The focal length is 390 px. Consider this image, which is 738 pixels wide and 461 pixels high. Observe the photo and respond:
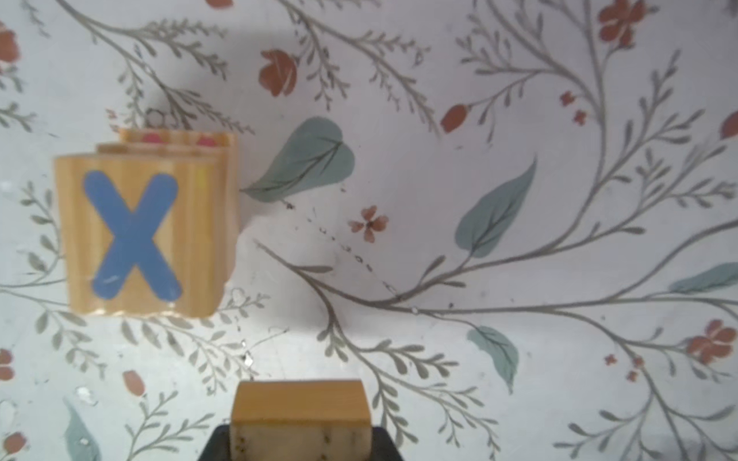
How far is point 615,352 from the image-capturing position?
148 millimetres

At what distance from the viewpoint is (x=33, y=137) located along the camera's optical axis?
9.6 cm

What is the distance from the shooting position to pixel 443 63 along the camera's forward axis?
0.377ft

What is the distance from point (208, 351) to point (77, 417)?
52 mm

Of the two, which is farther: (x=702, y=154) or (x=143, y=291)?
(x=702, y=154)

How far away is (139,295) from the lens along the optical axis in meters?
0.070

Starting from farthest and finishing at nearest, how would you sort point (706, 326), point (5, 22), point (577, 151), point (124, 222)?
point (706, 326)
point (577, 151)
point (5, 22)
point (124, 222)

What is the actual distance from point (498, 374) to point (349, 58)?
0.109 meters

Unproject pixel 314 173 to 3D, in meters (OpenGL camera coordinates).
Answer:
(-0.017, 0.016, -0.115)

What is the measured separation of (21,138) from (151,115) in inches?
1.52

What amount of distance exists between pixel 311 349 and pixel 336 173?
2.16 inches

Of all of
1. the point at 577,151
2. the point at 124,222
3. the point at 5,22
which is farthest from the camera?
the point at 577,151

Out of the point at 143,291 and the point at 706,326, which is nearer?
the point at 143,291

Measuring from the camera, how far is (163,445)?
0.126 metres

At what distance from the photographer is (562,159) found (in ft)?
0.421

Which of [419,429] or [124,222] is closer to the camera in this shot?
[124,222]

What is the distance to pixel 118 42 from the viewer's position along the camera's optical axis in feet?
0.315

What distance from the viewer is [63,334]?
0.110 metres

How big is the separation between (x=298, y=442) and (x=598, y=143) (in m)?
0.116

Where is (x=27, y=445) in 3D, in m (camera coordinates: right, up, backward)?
(-0.119, -0.071, -0.116)

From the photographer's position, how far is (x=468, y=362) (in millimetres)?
139

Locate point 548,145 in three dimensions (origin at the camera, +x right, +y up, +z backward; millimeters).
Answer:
(52, 24, -126)
